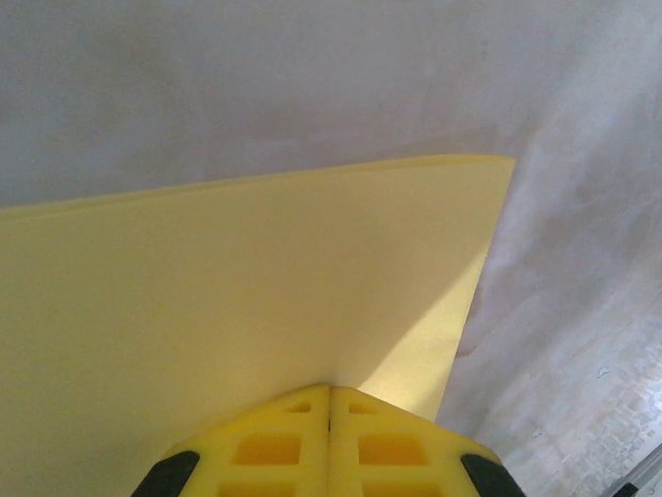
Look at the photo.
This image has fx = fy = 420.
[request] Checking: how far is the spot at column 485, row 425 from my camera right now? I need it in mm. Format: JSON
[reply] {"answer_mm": 154}
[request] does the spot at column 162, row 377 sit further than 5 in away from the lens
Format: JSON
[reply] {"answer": false}
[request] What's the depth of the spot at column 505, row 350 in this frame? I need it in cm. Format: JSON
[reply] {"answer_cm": 13.6}
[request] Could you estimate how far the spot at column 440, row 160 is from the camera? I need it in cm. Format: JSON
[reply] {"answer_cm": 8.0}
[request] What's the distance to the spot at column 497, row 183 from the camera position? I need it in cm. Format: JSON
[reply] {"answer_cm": 9.0}
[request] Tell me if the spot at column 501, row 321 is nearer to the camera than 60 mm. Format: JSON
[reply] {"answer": false}
